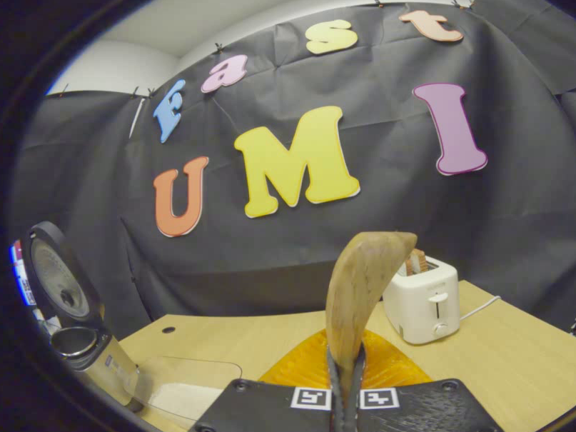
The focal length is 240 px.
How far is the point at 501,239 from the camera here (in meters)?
0.454

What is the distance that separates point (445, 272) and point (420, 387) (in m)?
0.368

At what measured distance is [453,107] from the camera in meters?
0.486

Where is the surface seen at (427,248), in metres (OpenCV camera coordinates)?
(0.367, 0.093, 0.538)

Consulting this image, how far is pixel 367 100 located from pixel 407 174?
285 mm

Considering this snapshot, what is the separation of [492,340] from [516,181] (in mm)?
509

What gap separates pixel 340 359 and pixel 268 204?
62.7 cm

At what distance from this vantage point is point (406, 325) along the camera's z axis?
35.3cm

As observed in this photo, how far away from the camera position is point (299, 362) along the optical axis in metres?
0.090

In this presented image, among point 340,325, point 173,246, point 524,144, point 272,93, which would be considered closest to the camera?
point 340,325

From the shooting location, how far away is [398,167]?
0.551 m

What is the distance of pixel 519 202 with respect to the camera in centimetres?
42.3

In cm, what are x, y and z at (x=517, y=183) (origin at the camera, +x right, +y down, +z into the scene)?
(62.5, -13.4, 42.4)

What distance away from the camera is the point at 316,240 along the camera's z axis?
639 millimetres

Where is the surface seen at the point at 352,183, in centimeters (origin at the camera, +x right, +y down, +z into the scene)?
(16.7, -9.9, 59.8)

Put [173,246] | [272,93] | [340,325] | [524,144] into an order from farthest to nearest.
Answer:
[173,246] > [272,93] > [524,144] > [340,325]

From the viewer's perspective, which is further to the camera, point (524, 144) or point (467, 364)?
point (524, 144)

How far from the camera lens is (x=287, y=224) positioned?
0.673 meters

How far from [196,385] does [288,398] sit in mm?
471

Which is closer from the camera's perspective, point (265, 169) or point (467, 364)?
point (467, 364)

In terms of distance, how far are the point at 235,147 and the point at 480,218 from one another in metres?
0.801

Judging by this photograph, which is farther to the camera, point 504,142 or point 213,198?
point 213,198

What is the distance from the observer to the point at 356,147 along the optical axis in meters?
0.597
